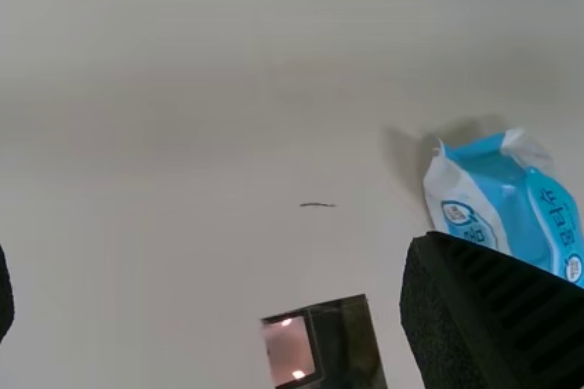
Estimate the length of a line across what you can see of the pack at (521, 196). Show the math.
Actual size: about 8.8 cm
Edge pixels: (431, 161), (580, 220)
Size in pixels = sqrt((580 - 431)^2 + (220 - 161)^2) = 160 px
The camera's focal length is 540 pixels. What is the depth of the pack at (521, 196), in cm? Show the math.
Depth = focal length * actual size / size in pixels = 540 * 8.8 / 160 = 29.7 cm
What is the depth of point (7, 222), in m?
0.246
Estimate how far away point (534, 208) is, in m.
0.293
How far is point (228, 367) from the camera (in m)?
0.272
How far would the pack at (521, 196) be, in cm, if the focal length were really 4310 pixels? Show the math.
Depth = focal length * actual size / size in pixels = 4310 * 8.8 / 160 = 237.1 cm
